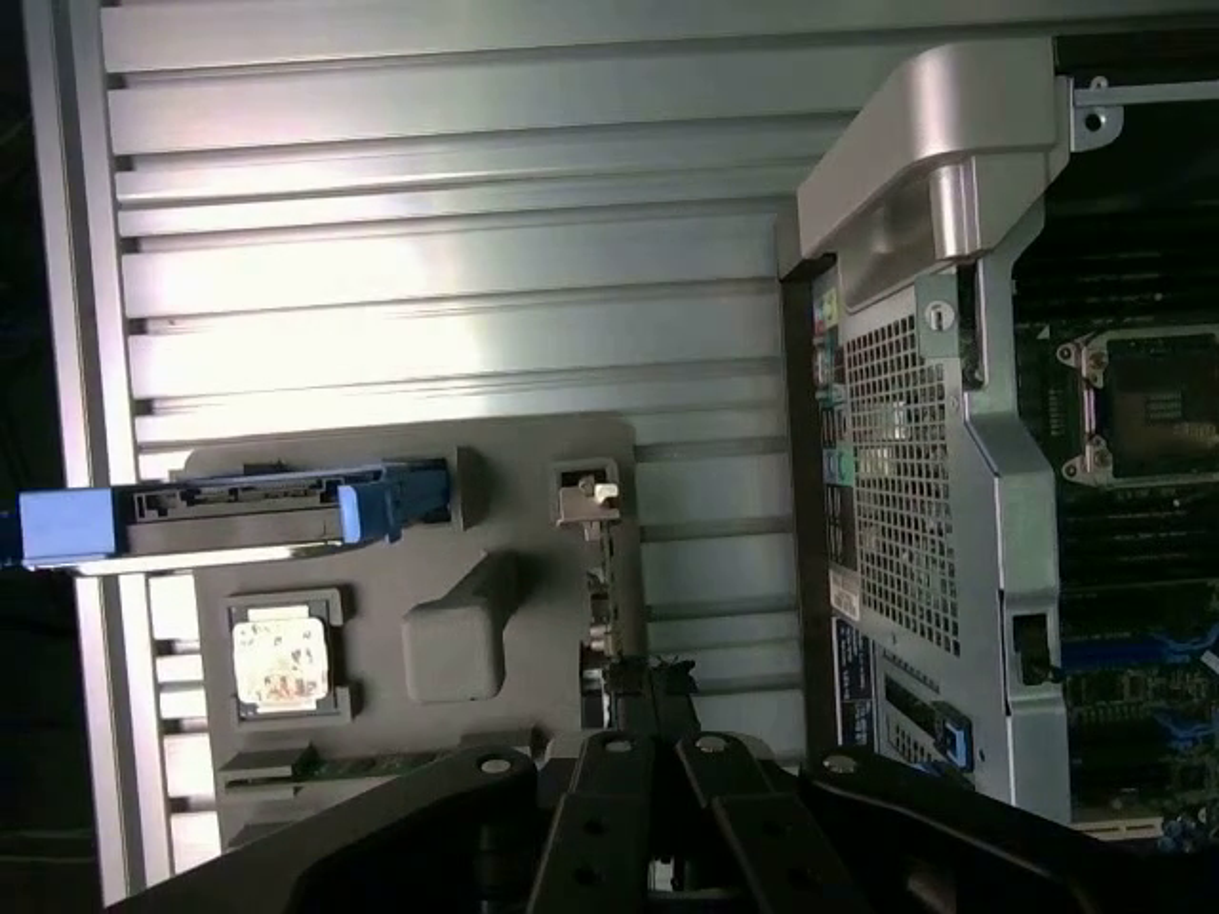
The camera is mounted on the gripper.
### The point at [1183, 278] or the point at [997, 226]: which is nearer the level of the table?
point at [1183, 278]

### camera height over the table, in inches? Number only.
14.6

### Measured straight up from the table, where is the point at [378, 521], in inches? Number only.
6.1

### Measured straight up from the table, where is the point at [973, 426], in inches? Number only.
6.0

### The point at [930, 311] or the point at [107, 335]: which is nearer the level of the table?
point at [107, 335]

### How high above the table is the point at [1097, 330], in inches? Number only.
0.7

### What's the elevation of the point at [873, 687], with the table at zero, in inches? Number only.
0.6

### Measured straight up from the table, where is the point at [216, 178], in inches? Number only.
0.0

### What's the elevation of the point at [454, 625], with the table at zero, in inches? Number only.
5.7

